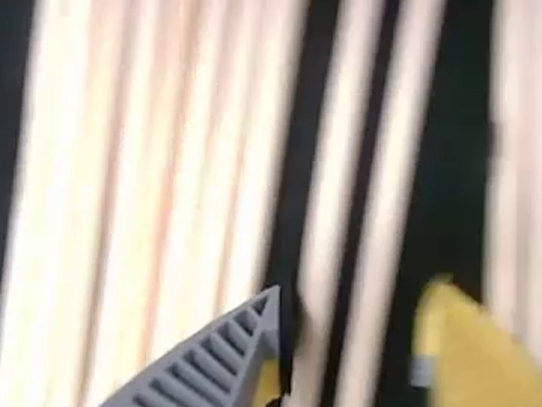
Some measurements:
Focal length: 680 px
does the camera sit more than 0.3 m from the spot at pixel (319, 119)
no

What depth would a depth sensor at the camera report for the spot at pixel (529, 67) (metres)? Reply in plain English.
The spot at pixel (529, 67) is at a depth of 0.113 m.

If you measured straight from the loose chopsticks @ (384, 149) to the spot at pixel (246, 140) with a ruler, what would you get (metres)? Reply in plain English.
The actual distance between the loose chopsticks @ (384, 149) and the spot at pixel (246, 140) is close to 0.026 m.

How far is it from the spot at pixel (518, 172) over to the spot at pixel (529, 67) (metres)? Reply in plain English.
In the real scene, the spot at pixel (518, 172) and the spot at pixel (529, 67) are separated by 0.018 m, point to point.

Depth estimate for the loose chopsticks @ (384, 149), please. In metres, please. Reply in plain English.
From the look of it, the loose chopsticks @ (384, 149) are 0.121 m from the camera.

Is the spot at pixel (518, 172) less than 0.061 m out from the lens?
no

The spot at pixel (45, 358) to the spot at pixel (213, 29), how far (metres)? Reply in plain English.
The vector from the spot at pixel (45, 358) to the spot at pixel (213, 29) has a length of 0.072 m.

